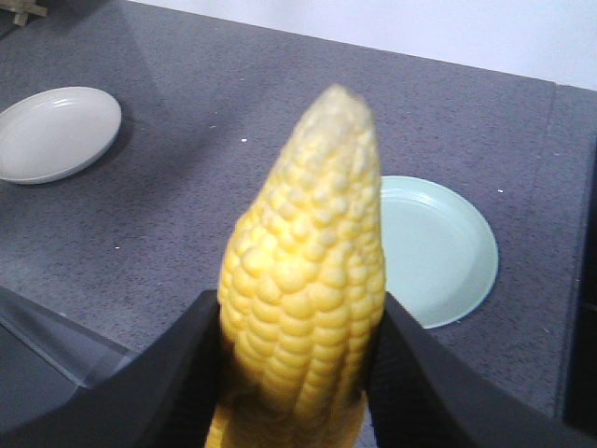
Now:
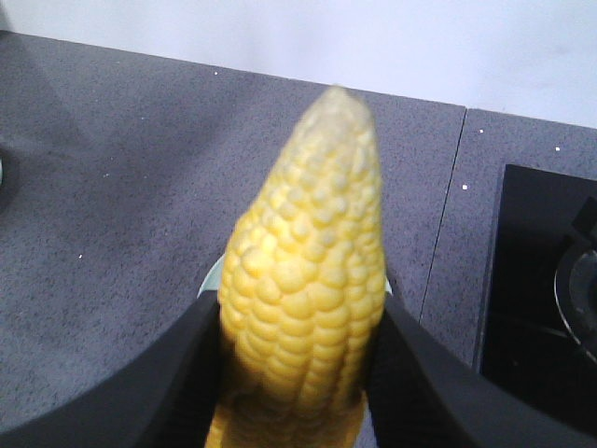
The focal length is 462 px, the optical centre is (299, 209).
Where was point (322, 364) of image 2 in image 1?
moved
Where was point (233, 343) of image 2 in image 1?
moved
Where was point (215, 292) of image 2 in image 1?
on the gripper
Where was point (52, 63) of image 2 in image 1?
[154, 27]
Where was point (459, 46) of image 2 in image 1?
[558, 22]
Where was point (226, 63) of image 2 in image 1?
[318, 33]
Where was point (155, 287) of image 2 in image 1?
hidden
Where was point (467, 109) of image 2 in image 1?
[557, 85]
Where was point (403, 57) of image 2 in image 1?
[500, 31]
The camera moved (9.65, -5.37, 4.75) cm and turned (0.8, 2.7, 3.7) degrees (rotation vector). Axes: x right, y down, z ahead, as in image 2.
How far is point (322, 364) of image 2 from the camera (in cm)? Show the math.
In image 1: it moved, so can't triangulate
Depth by eye ≈ 9.9 cm
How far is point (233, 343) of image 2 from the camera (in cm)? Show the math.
In image 1: it moved, so can't triangulate
Depth by eye ≈ 10.2 cm
